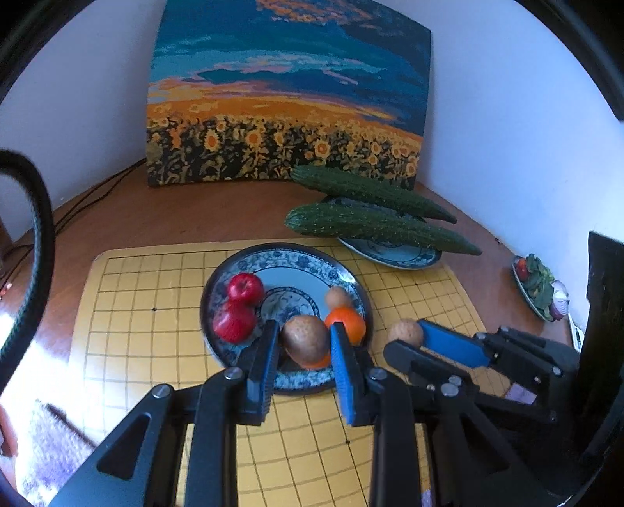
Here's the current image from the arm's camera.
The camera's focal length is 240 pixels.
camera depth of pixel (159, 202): 28 cm
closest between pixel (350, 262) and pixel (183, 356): Pixel (183, 356)
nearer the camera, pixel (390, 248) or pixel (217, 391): Pixel (217, 391)
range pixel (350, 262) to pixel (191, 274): 17 cm
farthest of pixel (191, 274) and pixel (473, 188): Pixel (473, 188)
